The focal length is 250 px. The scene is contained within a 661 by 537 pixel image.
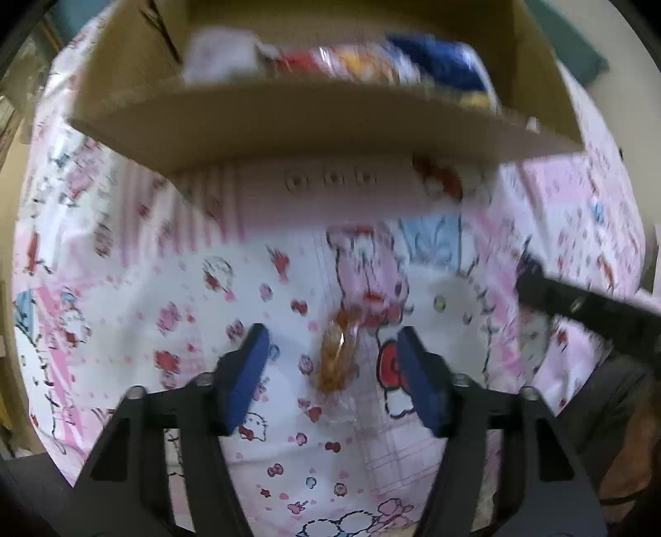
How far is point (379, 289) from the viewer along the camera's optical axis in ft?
0.47

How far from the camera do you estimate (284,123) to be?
0.09m

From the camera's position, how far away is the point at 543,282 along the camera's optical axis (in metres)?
0.09

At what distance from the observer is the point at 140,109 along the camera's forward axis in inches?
1.99

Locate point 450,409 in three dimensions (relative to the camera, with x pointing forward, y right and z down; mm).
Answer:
(65, 38, 46)

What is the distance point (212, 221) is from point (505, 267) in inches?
8.13

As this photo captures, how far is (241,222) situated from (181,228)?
0.04 metres

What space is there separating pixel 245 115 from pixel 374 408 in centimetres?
15.5

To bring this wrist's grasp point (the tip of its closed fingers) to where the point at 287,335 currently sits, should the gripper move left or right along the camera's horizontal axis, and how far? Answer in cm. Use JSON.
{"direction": "left", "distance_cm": 2.3}

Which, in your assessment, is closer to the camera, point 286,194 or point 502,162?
point 286,194

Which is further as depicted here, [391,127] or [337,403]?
[337,403]

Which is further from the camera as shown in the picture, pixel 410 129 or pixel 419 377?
pixel 410 129

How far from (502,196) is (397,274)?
0.13 meters

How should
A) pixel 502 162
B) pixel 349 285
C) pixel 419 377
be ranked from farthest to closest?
pixel 502 162, pixel 349 285, pixel 419 377

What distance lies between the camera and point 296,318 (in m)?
0.13

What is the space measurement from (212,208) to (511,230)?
0.22 metres

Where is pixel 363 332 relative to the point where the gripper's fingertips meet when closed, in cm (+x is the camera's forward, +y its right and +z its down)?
(0.6, 1.7, 0.3)

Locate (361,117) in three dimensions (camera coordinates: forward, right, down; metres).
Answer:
(0.091, 0.012, -0.060)

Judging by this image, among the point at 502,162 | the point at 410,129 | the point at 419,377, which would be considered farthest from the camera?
the point at 502,162

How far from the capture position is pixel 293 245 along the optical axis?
138 millimetres

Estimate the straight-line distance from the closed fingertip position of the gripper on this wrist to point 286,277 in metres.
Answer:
0.04

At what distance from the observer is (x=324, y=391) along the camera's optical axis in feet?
0.41

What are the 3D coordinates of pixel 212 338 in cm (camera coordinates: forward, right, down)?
(11.8, -6.3, 3.8)

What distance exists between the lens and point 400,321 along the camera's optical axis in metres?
0.14

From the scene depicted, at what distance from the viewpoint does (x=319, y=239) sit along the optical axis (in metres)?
0.14

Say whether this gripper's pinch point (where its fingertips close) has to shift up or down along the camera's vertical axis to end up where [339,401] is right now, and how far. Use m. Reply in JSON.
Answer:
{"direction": "down", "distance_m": 0.040}

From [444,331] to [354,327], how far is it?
0.06 m
